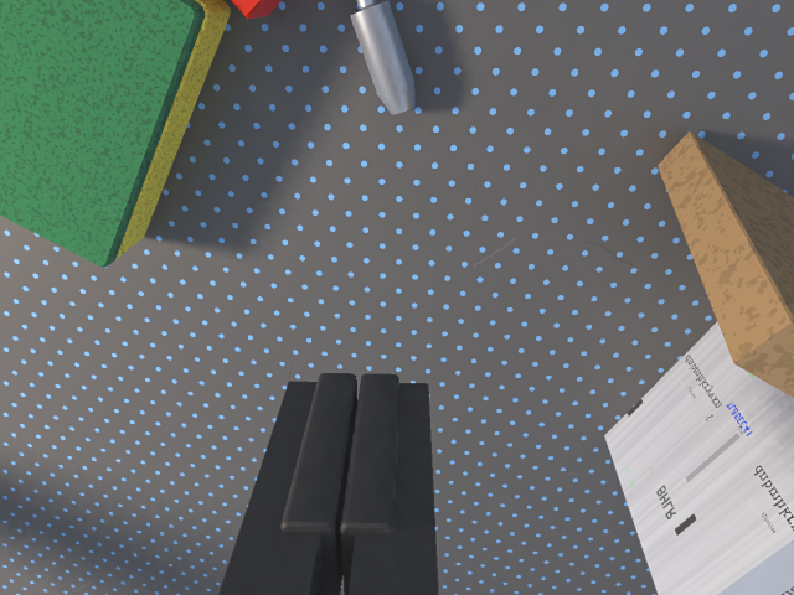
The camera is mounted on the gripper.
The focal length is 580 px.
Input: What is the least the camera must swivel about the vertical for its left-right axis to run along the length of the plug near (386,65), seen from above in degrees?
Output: 70
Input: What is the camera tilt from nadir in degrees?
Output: 28
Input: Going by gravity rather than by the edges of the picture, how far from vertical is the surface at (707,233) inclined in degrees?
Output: 0
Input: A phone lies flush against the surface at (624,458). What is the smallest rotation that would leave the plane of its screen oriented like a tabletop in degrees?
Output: 90
